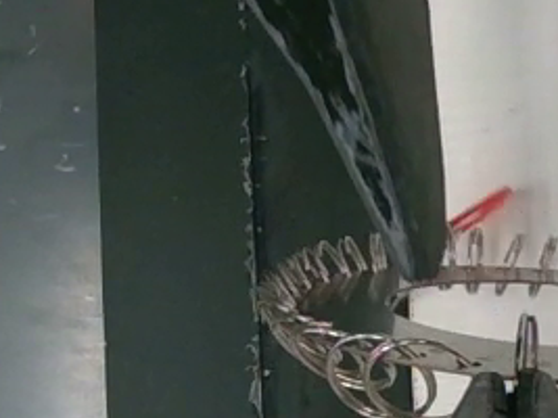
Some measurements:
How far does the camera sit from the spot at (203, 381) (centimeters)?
Around 37.3 cm.
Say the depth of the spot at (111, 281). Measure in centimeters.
I'd estimate 39.3 cm.
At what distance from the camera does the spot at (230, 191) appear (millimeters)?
About 376 mm.
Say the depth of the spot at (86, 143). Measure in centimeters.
Around 40.3 cm.
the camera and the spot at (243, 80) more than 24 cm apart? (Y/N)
Y.
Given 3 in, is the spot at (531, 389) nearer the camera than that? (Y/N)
N.
